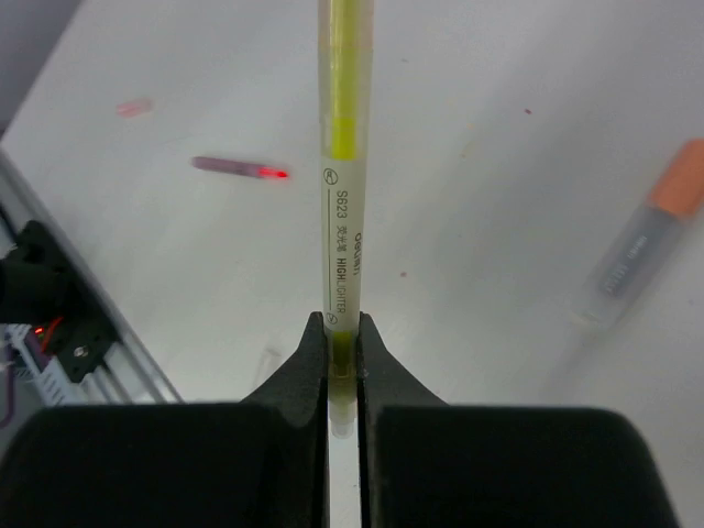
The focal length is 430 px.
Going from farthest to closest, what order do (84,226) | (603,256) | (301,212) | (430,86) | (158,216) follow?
(84,226) > (158,216) > (301,212) > (430,86) > (603,256)

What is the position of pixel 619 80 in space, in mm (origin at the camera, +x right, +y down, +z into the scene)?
(169, -116, 266)

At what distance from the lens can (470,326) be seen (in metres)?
0.28

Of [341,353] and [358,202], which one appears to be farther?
[341,353]

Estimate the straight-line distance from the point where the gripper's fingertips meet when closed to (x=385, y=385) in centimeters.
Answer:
6.3

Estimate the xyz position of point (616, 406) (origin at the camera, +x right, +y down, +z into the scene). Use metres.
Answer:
(0.151, 0.080, 0.242)

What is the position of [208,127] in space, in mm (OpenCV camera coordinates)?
(-134, -131, 404)

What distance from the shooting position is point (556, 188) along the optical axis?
27.2 centimetres

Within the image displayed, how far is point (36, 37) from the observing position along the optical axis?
1.851 feet

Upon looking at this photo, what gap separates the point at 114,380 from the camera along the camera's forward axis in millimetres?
405

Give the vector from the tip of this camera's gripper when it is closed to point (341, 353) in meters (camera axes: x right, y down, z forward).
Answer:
(0.000, 0.004, -0.027)

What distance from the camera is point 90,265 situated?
44.4 cm

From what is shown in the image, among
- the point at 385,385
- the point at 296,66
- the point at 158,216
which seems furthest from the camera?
the point at 158,216

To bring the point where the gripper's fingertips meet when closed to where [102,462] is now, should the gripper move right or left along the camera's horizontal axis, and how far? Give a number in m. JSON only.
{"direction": "left", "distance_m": 0.017}

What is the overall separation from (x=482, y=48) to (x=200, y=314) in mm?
308

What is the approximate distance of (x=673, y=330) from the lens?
23.6 centimetres

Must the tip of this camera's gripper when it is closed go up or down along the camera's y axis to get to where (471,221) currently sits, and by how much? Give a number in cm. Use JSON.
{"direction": "up", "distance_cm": 5.0}

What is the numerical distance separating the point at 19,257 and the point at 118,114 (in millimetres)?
192

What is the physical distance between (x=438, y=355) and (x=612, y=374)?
0.10 meters

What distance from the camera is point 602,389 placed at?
24.6cm

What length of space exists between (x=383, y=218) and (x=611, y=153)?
0.15 meters

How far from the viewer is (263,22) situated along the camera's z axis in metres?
0.40

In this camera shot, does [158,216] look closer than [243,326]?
No

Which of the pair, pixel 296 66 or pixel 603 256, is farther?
pixel 296 66

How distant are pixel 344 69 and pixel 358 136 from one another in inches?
0.53

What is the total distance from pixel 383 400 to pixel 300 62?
358 millimetres

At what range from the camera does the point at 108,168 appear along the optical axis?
17.94 inches
